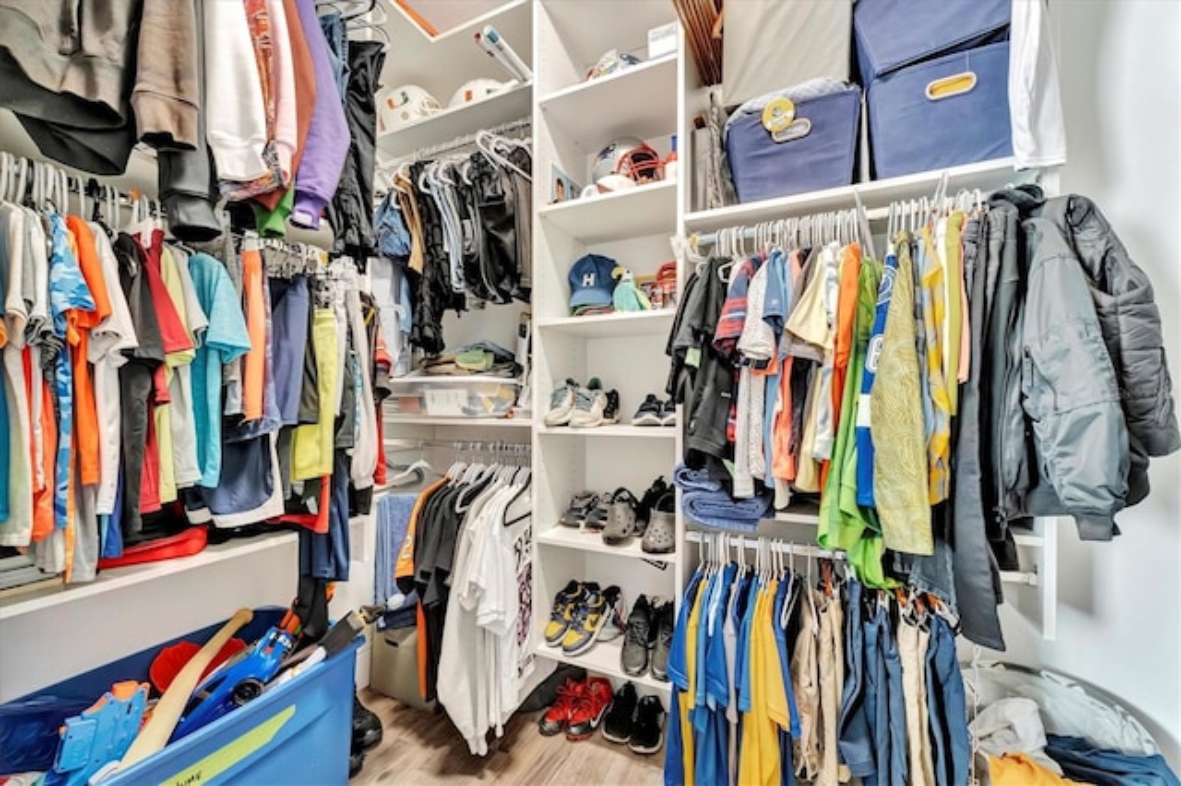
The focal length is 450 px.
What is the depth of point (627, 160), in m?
1.61
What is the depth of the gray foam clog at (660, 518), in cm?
143.9
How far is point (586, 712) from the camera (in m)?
1.70
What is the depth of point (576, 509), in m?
1.72
